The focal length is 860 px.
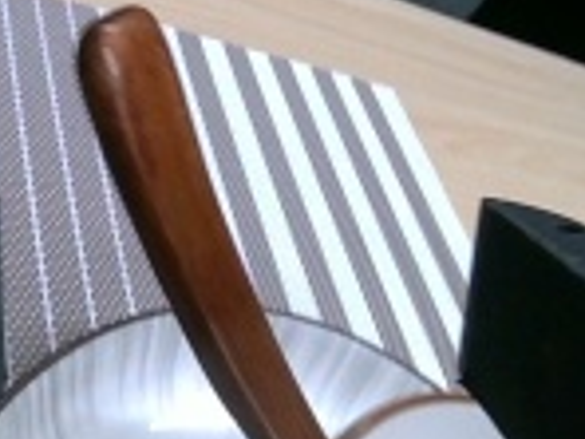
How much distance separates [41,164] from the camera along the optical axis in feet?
0.83

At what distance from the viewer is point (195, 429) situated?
209mm

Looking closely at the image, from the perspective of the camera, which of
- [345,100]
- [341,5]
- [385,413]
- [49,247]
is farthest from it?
[341,5]

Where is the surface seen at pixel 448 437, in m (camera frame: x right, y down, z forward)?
(0.028, 0.041, 0.168)

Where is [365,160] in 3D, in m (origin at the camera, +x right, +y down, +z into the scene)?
(0.028, -0.024, 0.358)

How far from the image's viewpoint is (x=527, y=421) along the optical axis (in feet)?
0.32

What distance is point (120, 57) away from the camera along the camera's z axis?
0.10 m

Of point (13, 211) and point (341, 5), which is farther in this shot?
point (341, 5)

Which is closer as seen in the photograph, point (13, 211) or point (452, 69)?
point (13, 211)

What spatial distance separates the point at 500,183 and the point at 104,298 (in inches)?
9.08

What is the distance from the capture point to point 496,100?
0.47 meters

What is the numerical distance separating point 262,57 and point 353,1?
0.10 meters

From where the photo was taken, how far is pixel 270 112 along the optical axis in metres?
0.34

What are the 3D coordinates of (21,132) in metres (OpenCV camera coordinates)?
(-0.084, -0.027, 0.256)

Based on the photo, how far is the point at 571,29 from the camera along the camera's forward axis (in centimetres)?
177.2

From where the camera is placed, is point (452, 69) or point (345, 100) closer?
point (345, 100)

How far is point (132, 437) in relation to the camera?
19.7cm

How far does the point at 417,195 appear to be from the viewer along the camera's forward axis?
362 millimetres

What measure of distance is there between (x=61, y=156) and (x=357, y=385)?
11.2cm

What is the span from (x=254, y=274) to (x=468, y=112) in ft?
0.65

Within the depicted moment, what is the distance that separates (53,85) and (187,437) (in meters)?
0.13

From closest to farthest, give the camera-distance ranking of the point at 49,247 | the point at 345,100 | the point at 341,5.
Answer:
the point at 49,247
the point at 345,100
the point at 341,5

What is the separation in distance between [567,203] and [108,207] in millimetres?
256
